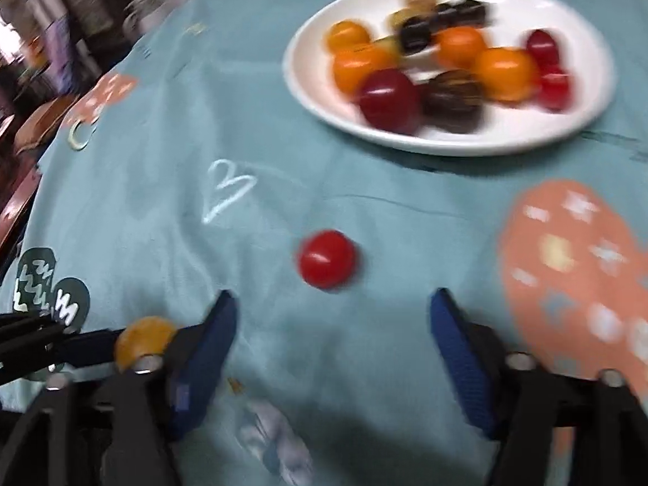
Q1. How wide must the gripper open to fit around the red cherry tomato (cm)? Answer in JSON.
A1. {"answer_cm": 3}

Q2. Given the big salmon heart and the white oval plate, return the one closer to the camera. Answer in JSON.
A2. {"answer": "big salmon heart"}

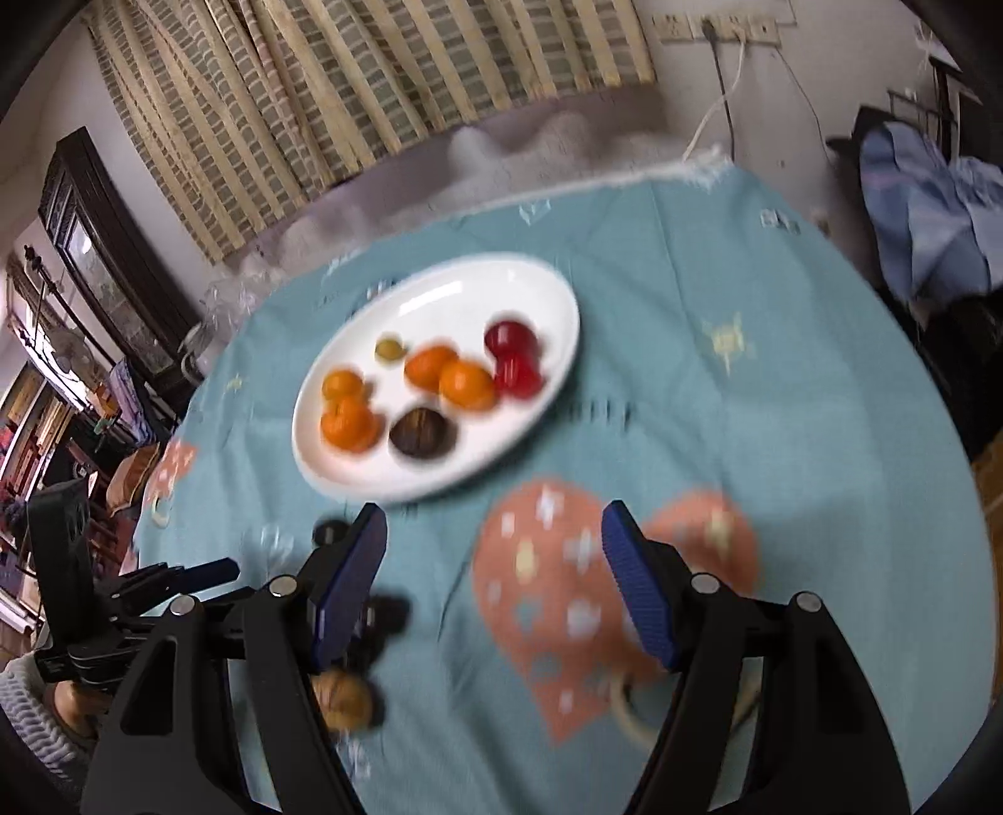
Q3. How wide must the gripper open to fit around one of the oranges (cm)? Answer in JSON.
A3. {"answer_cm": 4}

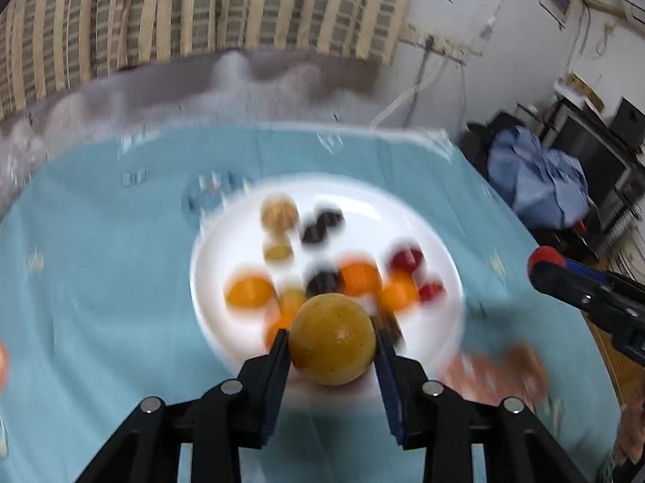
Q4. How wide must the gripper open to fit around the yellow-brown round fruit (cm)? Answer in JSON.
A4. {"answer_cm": 3}

